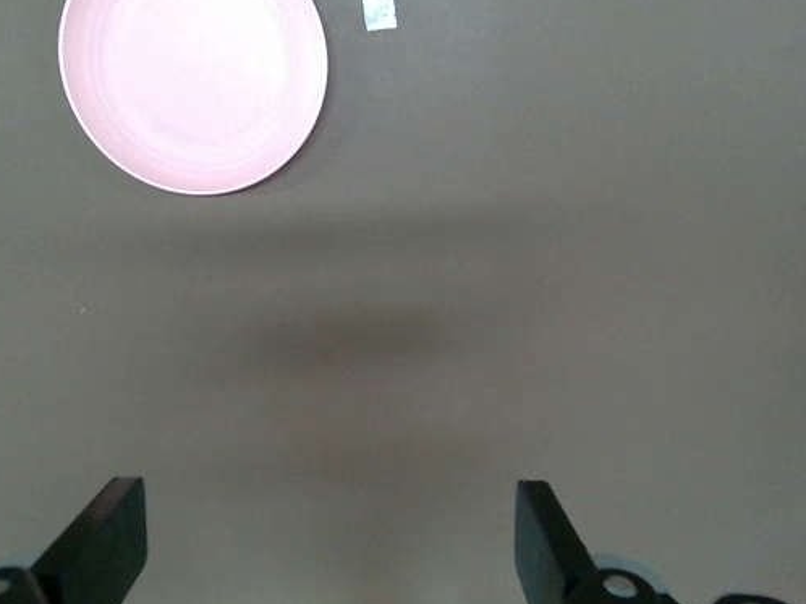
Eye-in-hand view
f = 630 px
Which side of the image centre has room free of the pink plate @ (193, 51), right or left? Right.
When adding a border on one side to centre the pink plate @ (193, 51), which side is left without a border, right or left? Right.
